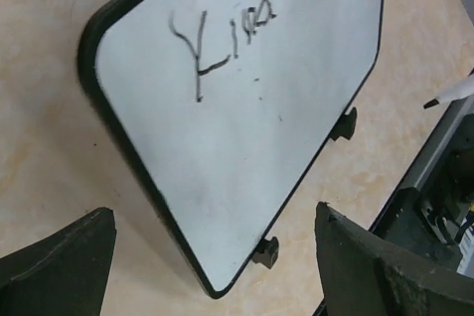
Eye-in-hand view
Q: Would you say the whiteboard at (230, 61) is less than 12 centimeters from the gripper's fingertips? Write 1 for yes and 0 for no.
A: 1
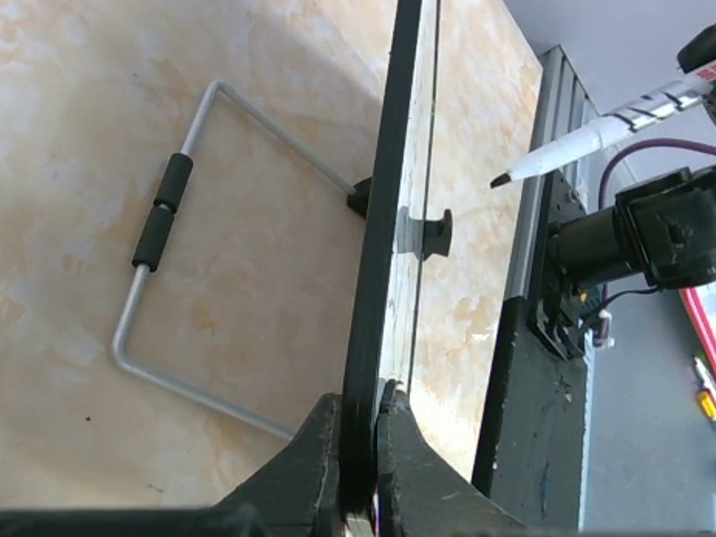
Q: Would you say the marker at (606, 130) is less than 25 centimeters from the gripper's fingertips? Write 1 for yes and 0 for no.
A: 1
